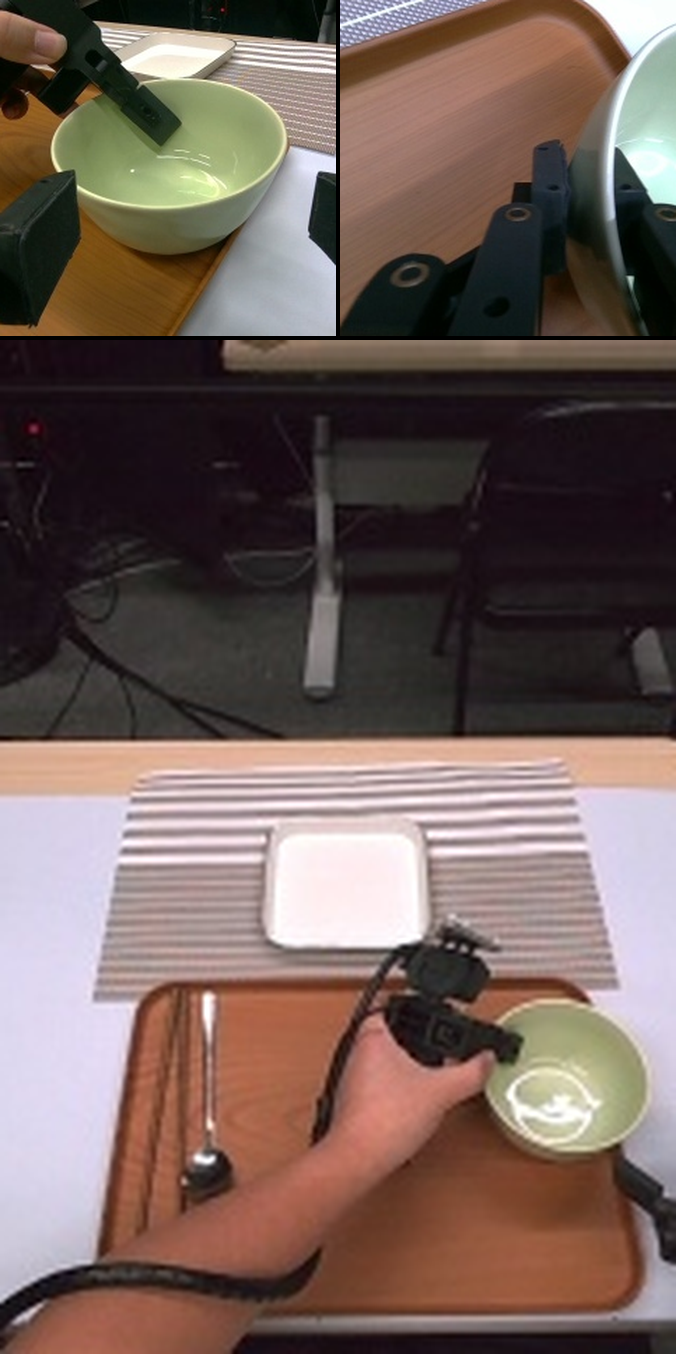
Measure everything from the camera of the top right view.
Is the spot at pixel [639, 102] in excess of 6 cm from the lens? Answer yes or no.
Yes.
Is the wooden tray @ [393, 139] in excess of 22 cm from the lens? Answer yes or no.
No.
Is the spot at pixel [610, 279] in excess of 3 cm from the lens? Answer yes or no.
Yes.
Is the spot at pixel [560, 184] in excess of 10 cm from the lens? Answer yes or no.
No.
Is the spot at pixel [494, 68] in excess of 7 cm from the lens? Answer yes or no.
Yes.
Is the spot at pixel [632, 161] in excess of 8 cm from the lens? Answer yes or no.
Yes.
